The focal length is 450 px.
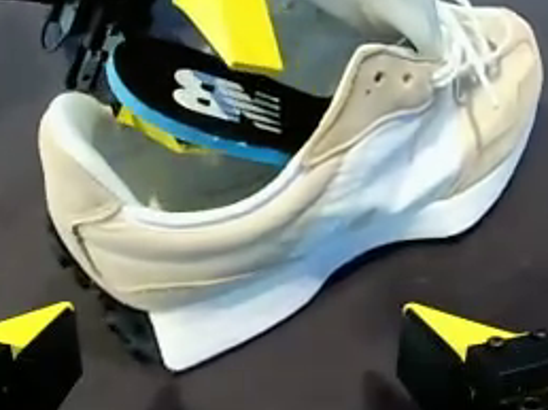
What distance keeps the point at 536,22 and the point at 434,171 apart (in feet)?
0.86

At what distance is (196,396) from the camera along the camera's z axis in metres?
0.19

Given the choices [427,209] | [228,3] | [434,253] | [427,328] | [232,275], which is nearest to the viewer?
[427,328]

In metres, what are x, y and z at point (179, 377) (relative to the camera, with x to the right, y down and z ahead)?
(-0.042, 0.081, 0.195)

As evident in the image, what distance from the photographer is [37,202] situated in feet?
0.89

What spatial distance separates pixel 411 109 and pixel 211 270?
94mm

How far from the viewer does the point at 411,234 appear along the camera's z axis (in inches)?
8.22

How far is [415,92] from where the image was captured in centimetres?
15.5

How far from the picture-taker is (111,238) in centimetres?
14.1

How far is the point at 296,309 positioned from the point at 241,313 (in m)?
0.03

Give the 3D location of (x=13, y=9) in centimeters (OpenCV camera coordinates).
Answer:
(-35.4, -25.7, 49.4)

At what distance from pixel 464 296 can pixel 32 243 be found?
0.24 metres

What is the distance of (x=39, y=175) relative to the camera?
0.29 metres

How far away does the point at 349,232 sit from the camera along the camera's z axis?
0.602 feet

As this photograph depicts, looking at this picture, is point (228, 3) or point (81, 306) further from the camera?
point (81, 306)

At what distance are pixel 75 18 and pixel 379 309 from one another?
7.70 inches

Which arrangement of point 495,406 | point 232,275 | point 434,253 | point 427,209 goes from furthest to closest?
1. point 434,253
2. point 427,209
3. point 232,275
4. point 495,406

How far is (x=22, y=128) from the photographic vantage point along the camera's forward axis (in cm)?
32.4

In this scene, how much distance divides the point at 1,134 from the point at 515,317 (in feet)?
1.26

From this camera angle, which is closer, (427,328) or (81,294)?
(427,328)

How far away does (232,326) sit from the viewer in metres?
0.19

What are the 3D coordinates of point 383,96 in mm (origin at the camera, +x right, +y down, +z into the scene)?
(38, -36, 149)
